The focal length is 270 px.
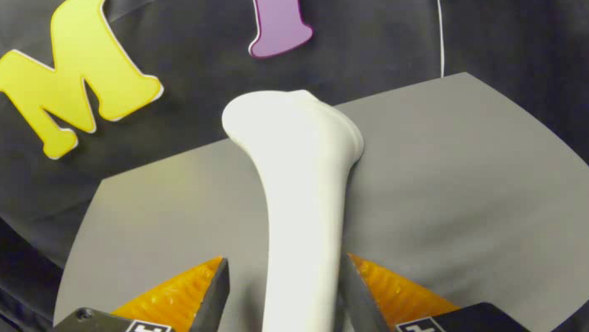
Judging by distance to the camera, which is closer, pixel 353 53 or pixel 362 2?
pixel 362 2

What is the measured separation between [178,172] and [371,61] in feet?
1.660

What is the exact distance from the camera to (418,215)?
0.532 ft

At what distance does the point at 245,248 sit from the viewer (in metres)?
0.182

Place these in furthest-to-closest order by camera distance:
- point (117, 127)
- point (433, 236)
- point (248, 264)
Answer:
1. point (117, 127)
2. point (248, 264)
3. point (433, 236)

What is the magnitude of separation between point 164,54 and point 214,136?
0.815ft

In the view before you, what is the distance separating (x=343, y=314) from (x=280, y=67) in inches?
21.78

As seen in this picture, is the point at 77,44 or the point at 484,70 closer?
the point at 77,44

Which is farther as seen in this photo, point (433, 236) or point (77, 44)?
point (77, 44)

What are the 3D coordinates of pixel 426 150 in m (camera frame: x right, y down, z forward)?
(0.109, -0.014, 0.205)

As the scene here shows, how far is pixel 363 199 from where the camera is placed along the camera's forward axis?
185 millimetres

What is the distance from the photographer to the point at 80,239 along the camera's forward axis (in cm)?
22.5

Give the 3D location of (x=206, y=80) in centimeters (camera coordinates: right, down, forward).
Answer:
(-18.5, -20.6, 52.1)

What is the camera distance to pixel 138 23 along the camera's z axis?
0.379m

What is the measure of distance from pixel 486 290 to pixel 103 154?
68.9 centimetres

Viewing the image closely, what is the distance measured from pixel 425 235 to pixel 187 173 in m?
0.232

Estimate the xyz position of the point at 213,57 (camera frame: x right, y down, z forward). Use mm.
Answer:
(-166, -254, 494)

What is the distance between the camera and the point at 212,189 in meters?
0.240

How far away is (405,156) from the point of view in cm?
20.7

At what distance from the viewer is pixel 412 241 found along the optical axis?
14.9cm

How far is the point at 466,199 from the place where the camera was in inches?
6.28

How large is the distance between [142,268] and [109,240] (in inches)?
2.78

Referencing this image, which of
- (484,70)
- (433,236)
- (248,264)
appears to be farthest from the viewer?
(484,70)
